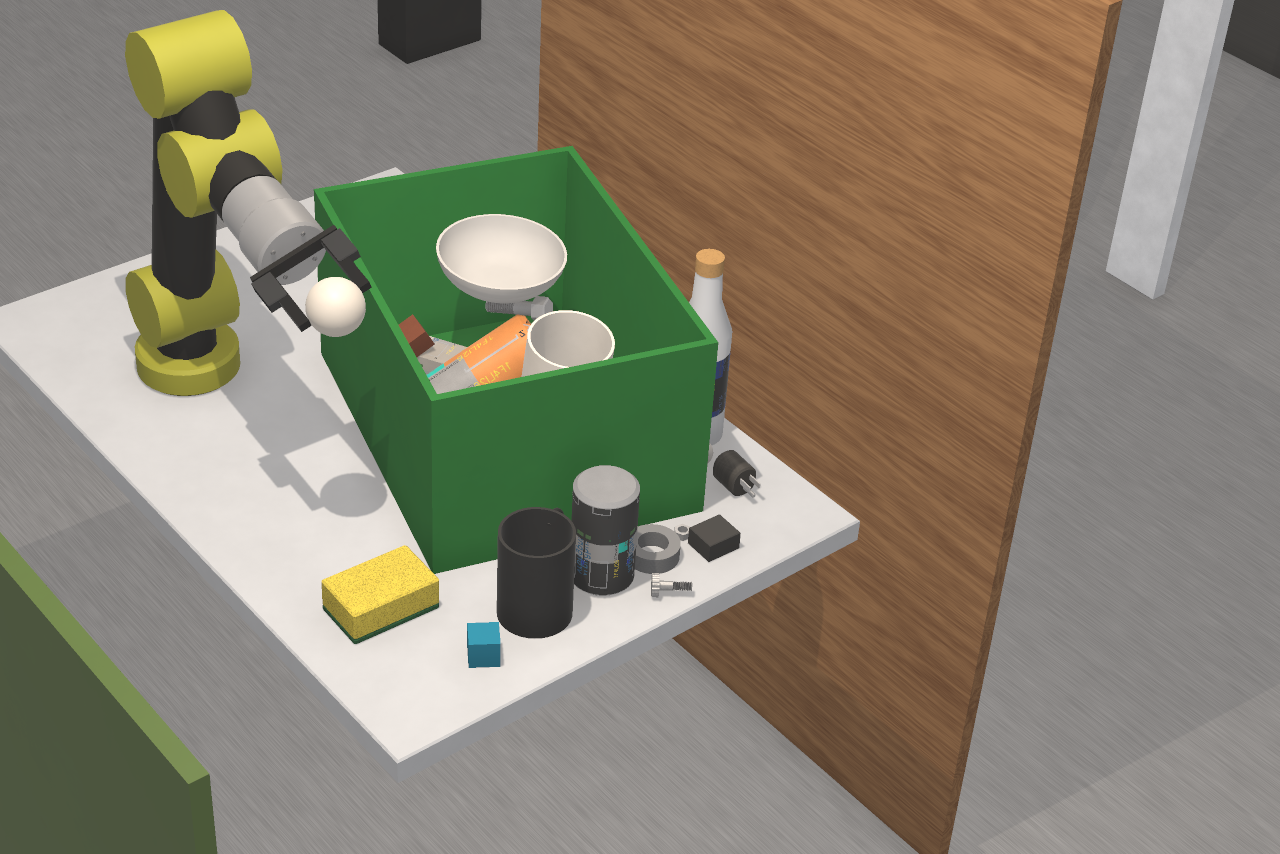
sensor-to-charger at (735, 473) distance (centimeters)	232
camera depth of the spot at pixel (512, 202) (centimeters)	248
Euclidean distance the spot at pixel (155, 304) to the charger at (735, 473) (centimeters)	65
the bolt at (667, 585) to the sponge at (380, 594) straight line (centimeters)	29
